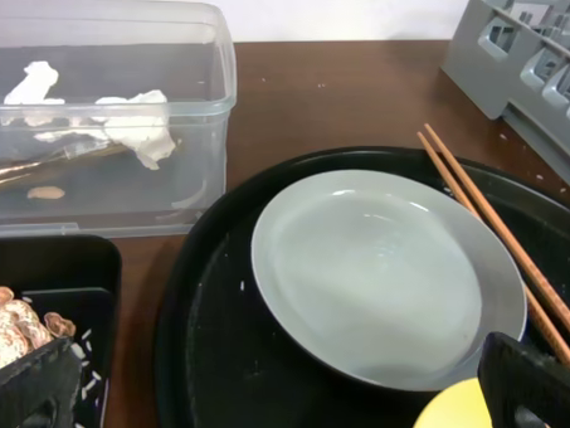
**What's the depth of the bowl @ (459, 417) in this frame, in cm? Roughly is fine.**
about 19 cm

**How far from the bowl @ (459, 417) is the tub @ (196, 136), in cm? Roughly is fine.**
about 21 cm

**What is the true 3D distance from point (457, 223) to the plate @ (384, 281), in cm? Roughly is fine.**
about 9 cm

**What depth would a depth sensor at the camera report for the tub @ (196, 136), in cm? Roughly is fine.**
about 26 cm

**Please compare point (457, 223) and point (194, 39) and say which is nearer to the camera.**
point (457, 223)

**Distance of the plate @ (384, 281) from camera < 40 cm?**
yes

**What's the camera depth reading for point (165, 246), in cm? Roughly is fine.**
about 30 cm

